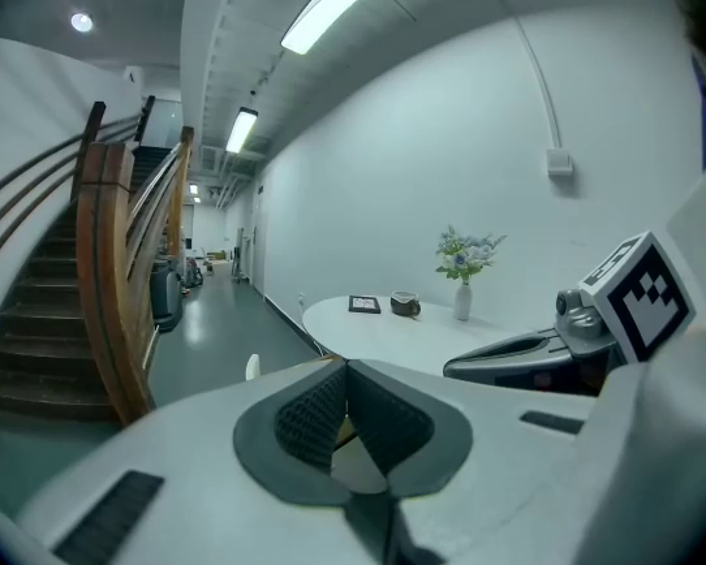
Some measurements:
**How far is the spot at <409, 365> from where the picture was taken, in millimetres? Just the number.**
394

**Which is nearer in depth, the spot at <481, 272> or the spot at <366, 415>?**
spot at <366, 415>

**Which object has the greater depth, the spot at <246, 307> or the spot at <172, 374>?**
spot at <246, 307>

**How much is the distance from the spot at <373, 189> to the spot at <366, 415>, in millimetres? Just the number.**
1178

**From the camera, how far is the spot at <194, 315>, in millimetres? Just the number.**
1916

**Is the spot at <373, 189> out past 600mm from the camera?**
yes

**In the actual world, the spot at <481, 272> is how far from the spot at <172, 374>, in millimetres? Just the number.**
1910

